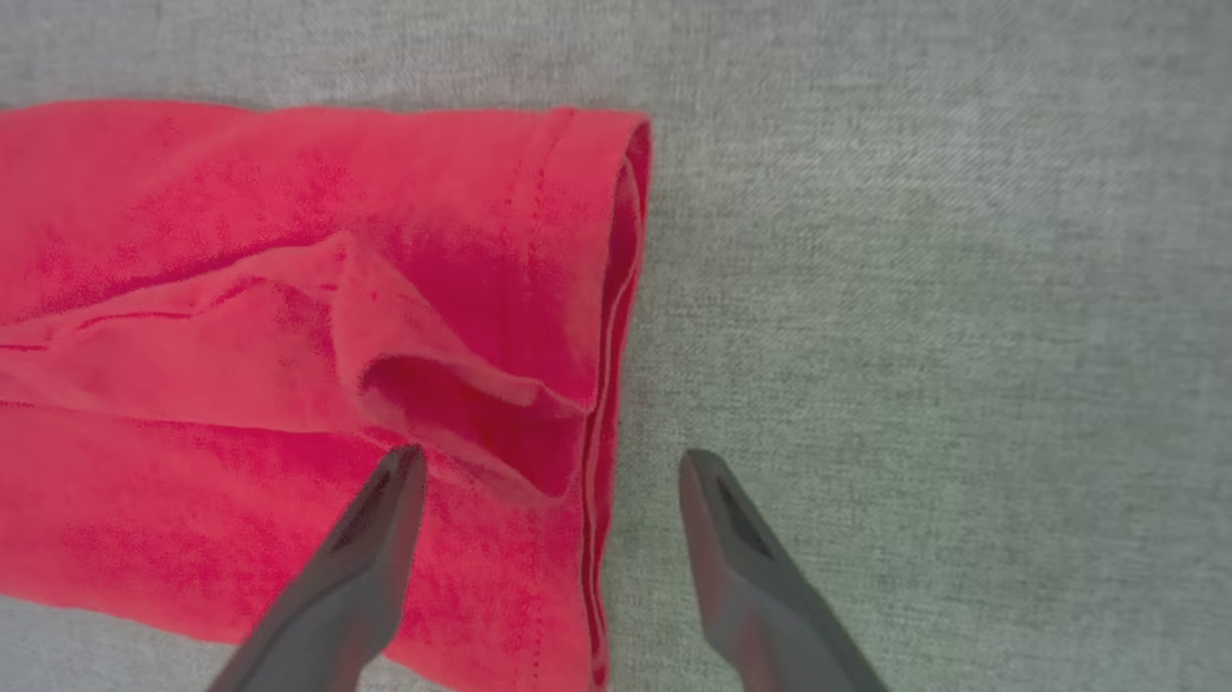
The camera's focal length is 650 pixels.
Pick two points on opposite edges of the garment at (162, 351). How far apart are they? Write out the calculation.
Physical size ≈ 12.5 cm
Edge pixels: (140, 621), (184, 103)
Size in pixels = √((184 - 140)² + (621 - 103)²) = 520 px
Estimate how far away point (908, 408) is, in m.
0.114
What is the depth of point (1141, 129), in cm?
10.3
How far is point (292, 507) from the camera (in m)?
0.142
